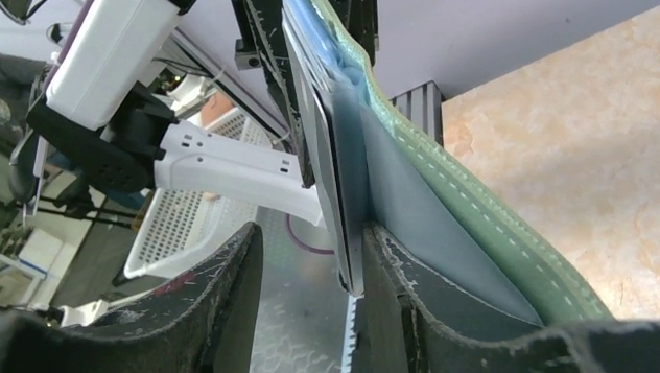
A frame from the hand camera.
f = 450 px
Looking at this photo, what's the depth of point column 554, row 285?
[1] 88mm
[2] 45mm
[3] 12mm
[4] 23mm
1
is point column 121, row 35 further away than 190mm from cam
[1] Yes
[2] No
1
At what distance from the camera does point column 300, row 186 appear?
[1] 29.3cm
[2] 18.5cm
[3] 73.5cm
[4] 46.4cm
4
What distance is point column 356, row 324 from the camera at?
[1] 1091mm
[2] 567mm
2
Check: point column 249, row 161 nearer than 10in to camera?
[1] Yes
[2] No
2
